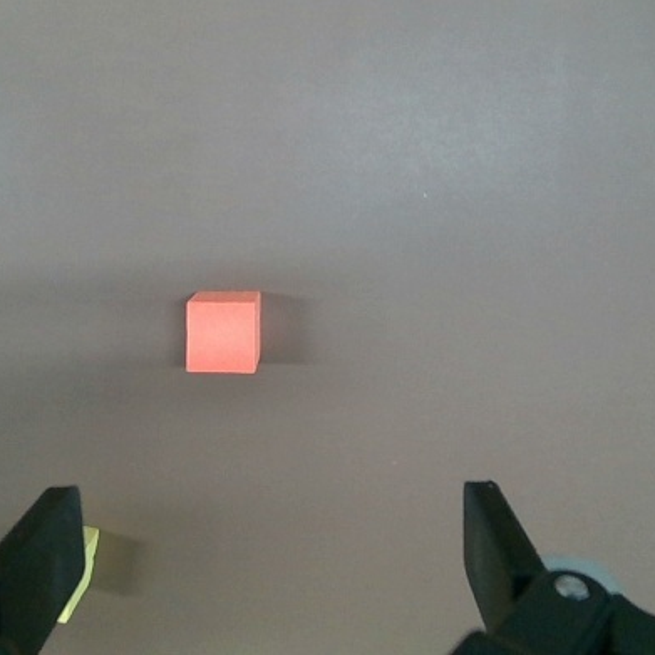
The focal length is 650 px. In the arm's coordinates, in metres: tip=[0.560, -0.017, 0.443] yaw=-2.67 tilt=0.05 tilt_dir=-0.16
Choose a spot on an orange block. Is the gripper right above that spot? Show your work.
Orange block: at (221, 319)
Going straight down, the gripper lands at: (319, 277)
Gap right in the image ≈ -0.082 m
Gap up in the image ≈ -0.028 m
Image right, in the arm's axes = (cos(yaw), sin(yaw)) = (cos(-2.67), sin(-2.67)) = (-0.891, -0.454)
Image up, in the arm's axes = (-sin(yaw), cos(yaw)) = (0.454, -0.891)
Move = gap right × image right + gap up × image up = -0.082 × (-0.891, -0.454) + (-0.028) × (0.454, -0.891) = (0.060, 0.062) m
Goal = tip + move = (0.560, -0.017) + (0.060, 0.062) = (0.620, 0.045) m
Length of the move = √(0.060² + 0.062²) = 0.086 m
Lined up (within 0.02 m)? 0.086 ≥ 0.02, so no
